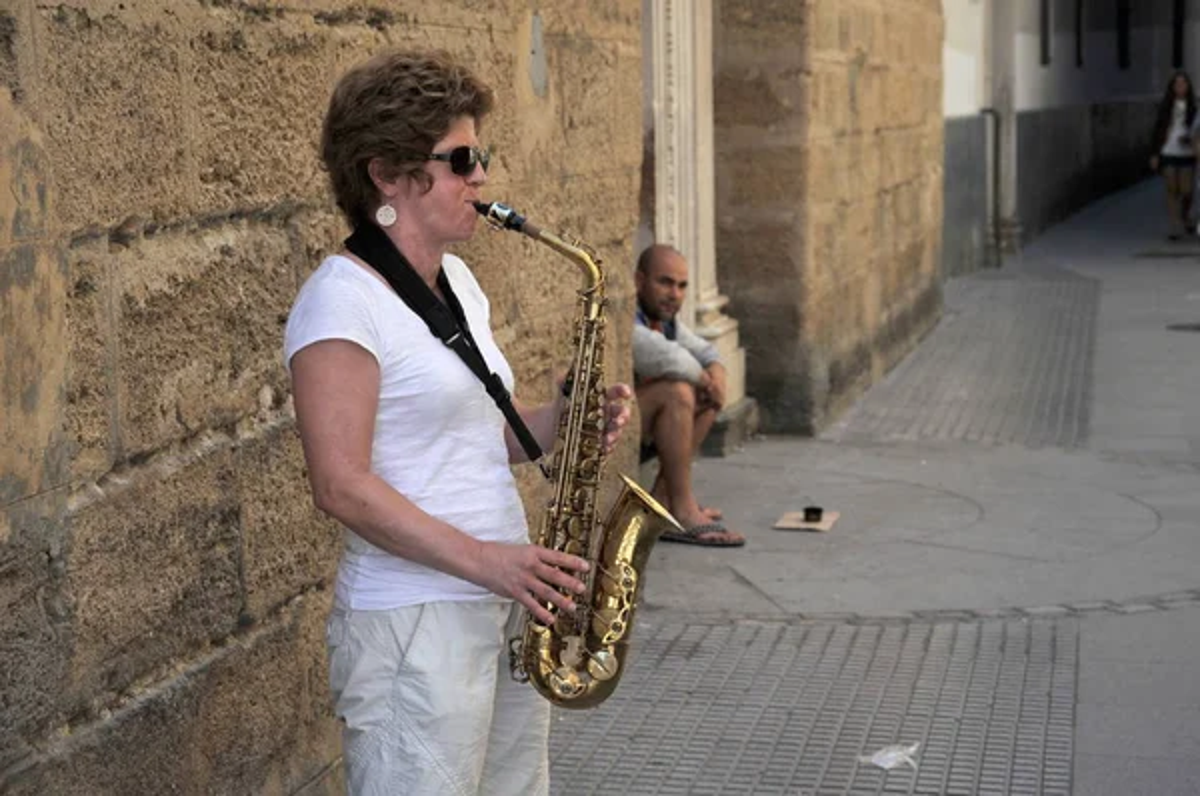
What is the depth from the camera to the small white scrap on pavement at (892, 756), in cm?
522.7
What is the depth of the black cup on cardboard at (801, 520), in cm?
793.8
